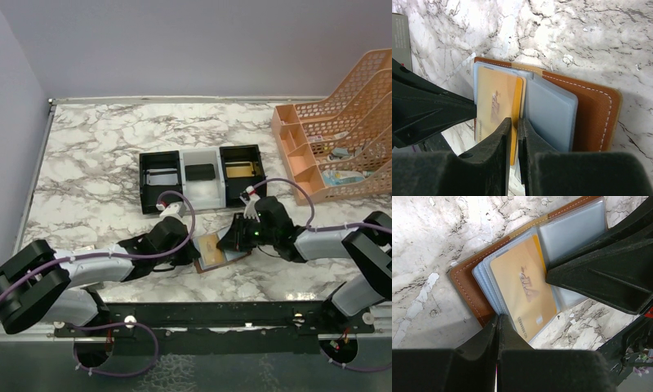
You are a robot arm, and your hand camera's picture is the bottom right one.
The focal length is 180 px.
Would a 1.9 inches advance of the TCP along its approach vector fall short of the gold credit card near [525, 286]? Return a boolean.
false
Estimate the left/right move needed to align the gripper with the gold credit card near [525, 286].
right 2 centimetres
